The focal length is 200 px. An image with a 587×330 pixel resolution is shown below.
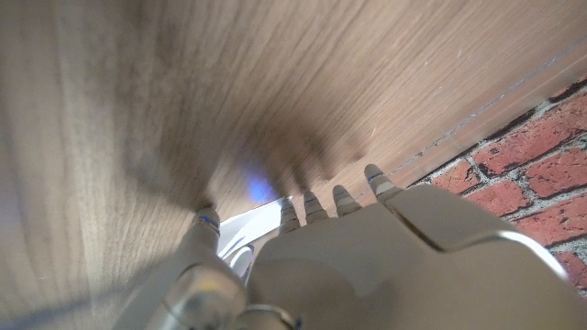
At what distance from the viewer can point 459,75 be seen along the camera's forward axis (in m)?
0.156

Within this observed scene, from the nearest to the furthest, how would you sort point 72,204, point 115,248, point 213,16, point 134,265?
point 213,16 < point 72,204 < point 115,248 < point 134,265

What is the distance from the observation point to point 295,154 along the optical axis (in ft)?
0.480

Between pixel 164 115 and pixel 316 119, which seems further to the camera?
pixel 316 119

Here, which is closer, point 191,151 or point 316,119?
point 191,151

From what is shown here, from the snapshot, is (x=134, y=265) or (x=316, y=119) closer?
(x=316, y=119)

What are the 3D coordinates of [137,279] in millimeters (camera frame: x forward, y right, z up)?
(211, -157, -103)

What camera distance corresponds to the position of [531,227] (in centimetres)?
39.4

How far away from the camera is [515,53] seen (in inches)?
6.59

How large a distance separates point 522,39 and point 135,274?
1.232 ft

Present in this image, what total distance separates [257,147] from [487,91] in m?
0.247

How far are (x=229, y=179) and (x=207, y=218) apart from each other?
0.108ft

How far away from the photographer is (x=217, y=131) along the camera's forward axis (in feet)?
0.322

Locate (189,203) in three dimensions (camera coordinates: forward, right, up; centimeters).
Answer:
(13.8, -6.7, -2.1)

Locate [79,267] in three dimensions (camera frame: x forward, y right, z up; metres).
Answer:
(0.143, -0.147, -0.062)

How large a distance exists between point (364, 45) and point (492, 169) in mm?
523

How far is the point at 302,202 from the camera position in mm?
204

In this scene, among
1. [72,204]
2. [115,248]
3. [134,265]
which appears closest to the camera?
[72,204]

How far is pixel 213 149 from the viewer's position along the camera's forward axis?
10.7cm

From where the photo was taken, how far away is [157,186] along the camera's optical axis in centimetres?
11.1

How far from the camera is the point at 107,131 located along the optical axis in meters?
0.075

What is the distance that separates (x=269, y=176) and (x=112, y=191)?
9.0cm

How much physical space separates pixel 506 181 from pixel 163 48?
0.601 meters
